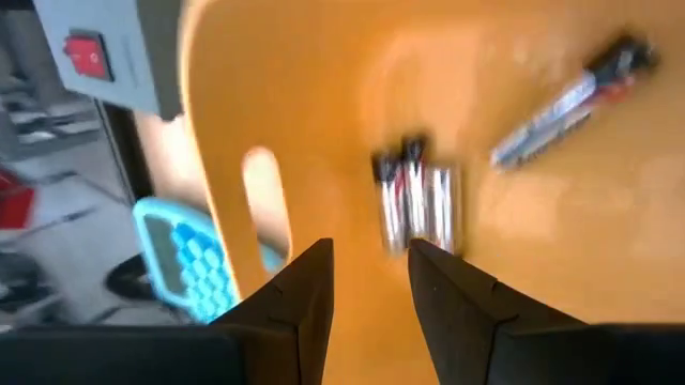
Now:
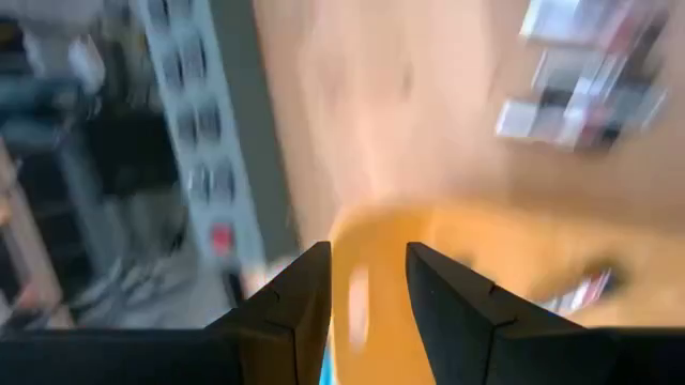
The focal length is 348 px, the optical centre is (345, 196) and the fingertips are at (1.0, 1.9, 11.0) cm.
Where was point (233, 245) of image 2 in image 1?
[113, 80]
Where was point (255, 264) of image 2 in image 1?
[149, 116]
